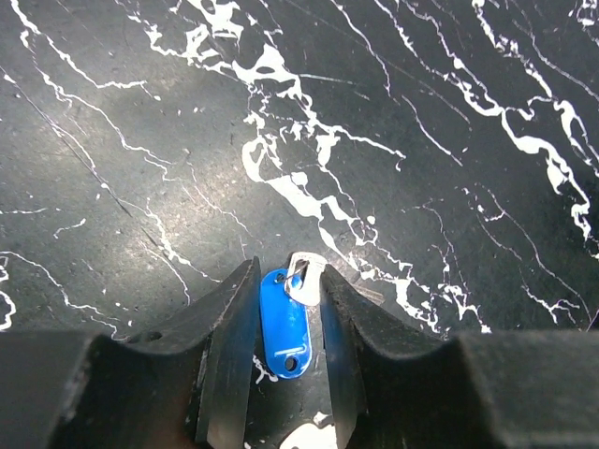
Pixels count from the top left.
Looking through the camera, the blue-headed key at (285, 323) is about 16.4 centimetres away.
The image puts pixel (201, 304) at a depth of 9.8 centimetres.
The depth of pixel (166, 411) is 5.4 centimetres.
